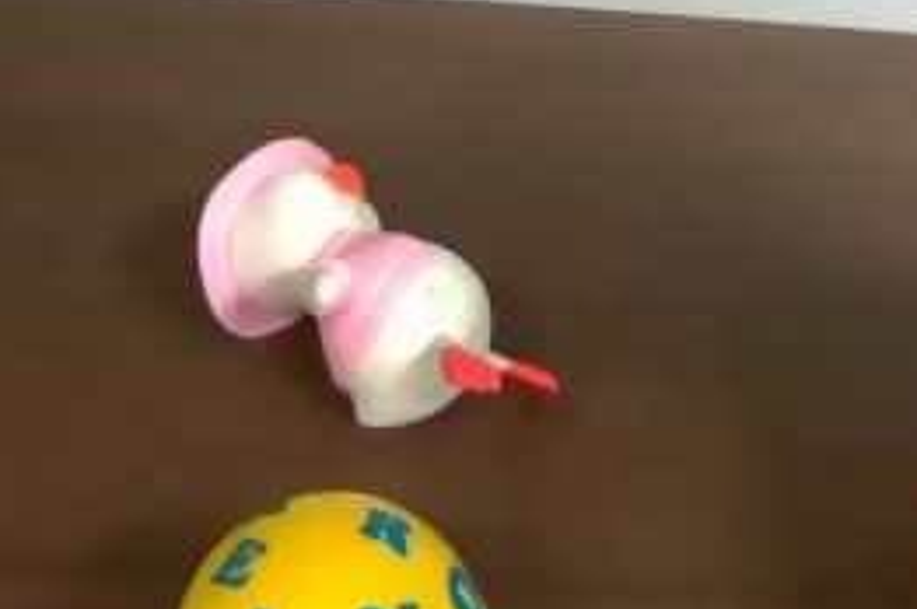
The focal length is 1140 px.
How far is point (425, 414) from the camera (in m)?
0.341
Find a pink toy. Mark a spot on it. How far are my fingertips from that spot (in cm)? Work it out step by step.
Where the fingertips would meet: pixel (399, 566), depth ≈ 9.5 cm
Pink toy: pixel (302, 253), depth ≈ 35.0 cm
Ahead = object depth − fingertip depth = 35.0 − 9.5 = 25.5 cm
Right of the fingertips ≈ -3.2 cm
Down from the fingertips ≈ -0.6 cm
Straight-line distance = √(ahead² + right² + down²) = √(25.5² + (-3.2)² + (-0.6)²) = 25.7 cm
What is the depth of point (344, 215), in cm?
35.8
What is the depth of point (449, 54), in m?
0.565
